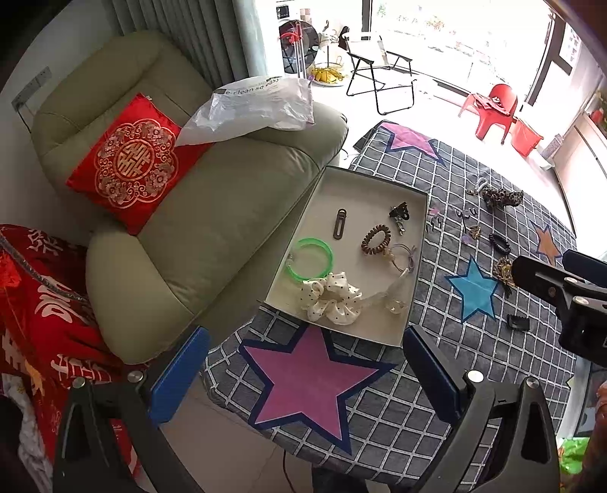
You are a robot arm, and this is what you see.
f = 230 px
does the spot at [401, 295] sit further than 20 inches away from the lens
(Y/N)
N

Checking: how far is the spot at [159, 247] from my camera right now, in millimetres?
555 millimetres

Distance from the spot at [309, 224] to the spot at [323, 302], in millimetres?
152 millimetres

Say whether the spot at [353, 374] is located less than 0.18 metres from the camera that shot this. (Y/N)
N

